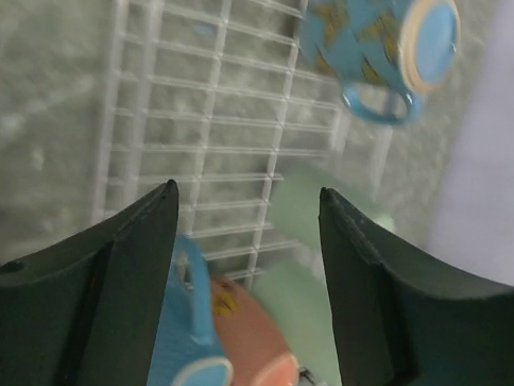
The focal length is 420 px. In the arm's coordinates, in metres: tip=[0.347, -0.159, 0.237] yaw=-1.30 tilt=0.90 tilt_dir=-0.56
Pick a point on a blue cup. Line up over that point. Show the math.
Blue cup: at (383, 38)
Where the gripper would land: (53, 96)
Gap right in the picture ≈ 0.211 m
Gap up in the picture ≈ 0.041 m
Picture right, in the arm's axes = (cos(yaw), sin(yaw)) = (cos(-1.30), sin(-1.30)) = (0.267, -0.964)
Picture up, in the arm's axes = (-sin(yaw), cos(yaw)) = (0.964, 0.267)
Move = gap right × picture right + gap up × picture up = 0.211 × (0.267, -0.964) + 0.041 × (0.964, 0.267) = (0.096, -0.192) m
Goal = tip + move = (0.347, -0.159) + (0.096, -0.192) = (0.443, -0.351) m
Distance to move = √(0.096² + (-0.192)²) = 0.215 m
Lined up before moving (within 0.02 m)? 0.215 ≥ 0.02, so no
